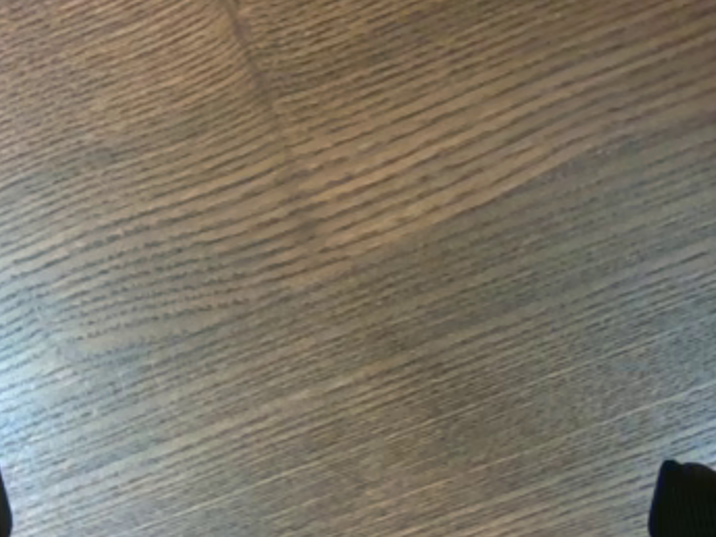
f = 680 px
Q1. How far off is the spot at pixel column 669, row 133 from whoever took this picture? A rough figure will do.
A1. 17 centimetres

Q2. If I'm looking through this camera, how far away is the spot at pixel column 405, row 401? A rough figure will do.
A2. 18 centimetres

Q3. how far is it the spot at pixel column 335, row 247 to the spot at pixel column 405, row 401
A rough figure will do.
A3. 4 centimetres

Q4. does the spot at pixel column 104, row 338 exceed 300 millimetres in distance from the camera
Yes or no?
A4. no

